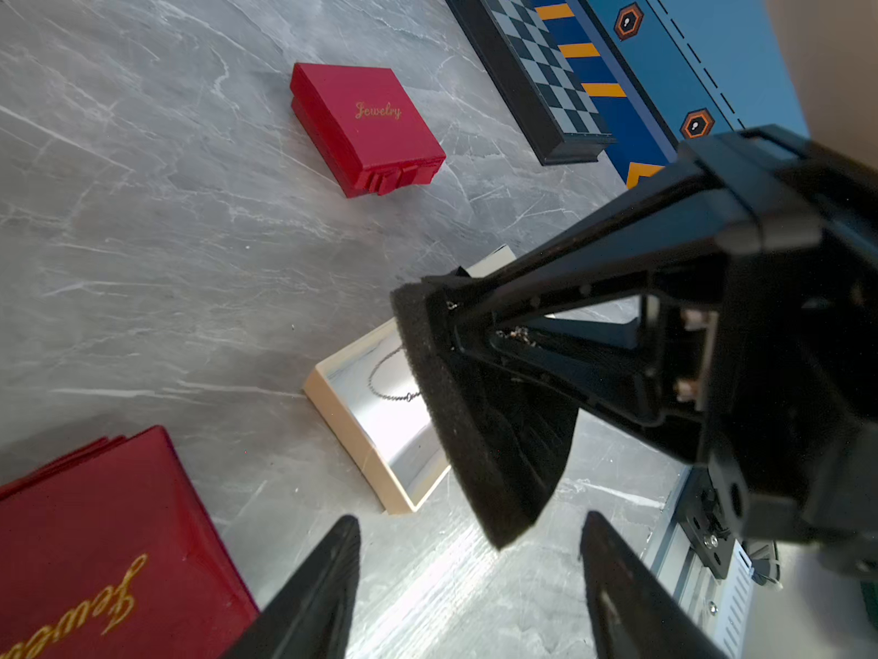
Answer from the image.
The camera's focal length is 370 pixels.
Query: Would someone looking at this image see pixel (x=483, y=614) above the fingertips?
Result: No.
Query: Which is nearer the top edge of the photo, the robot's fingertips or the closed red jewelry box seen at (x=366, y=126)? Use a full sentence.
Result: The closed red jewelry box seen at (x=366, y=126) is nearer the top of the photo than the robot's fingertips.
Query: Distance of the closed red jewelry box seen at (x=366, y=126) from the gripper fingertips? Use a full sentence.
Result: The distance from the fingertips to the closed red jewelry box seen at (x=366, y=126) is 25.8 centimeters.
